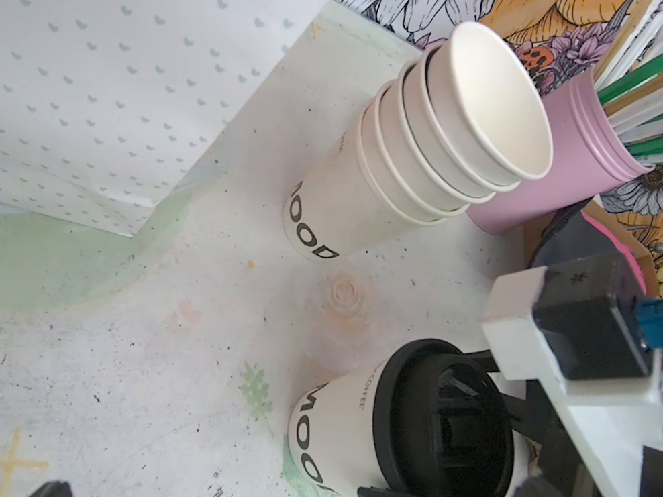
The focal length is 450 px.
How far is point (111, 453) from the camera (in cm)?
23.6
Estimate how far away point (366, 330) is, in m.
0.359
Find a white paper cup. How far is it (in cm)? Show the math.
Pixel: (416, 172)
Edge pixels: (379, 100), (461, 210)
Span in the image = √((461 - 379)² + (210 - 100)²) = 137 px
Real span ≈ 7.8 cm
Depth = focal length · real span / span in the image = 450 · 7.8 / 137 = 25.6 cm
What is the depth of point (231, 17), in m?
0.148
